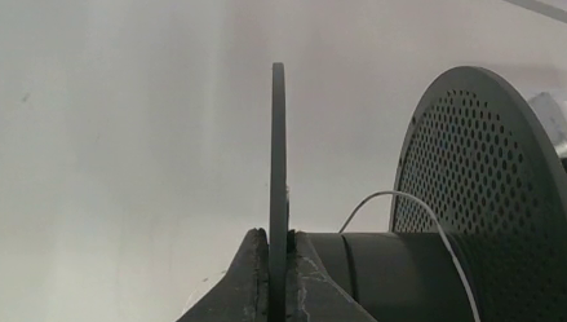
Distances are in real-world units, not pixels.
The spot at pixel (494, 321) and the spot at pixel (268, 97) sit about 39.6 cm from each other.
The spot at pixel (145, 17) and the spot at pixel (63, 239) sit about 20.8 cm from each other.
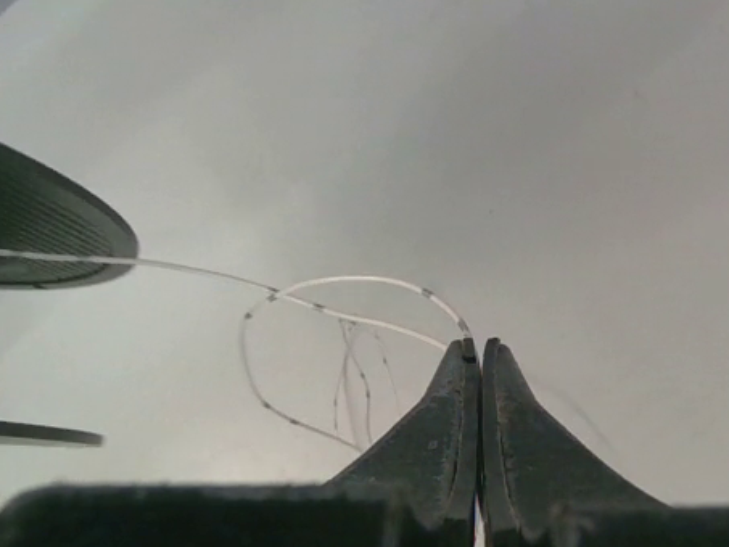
The spot at pixel (324, 319) and the spot at pixel (382, 465) sit about 36.8 cm from each other.
The spot at pixel (45, 37) and the spot at pixel (100, 4) sit about 5.6 cm from each other.
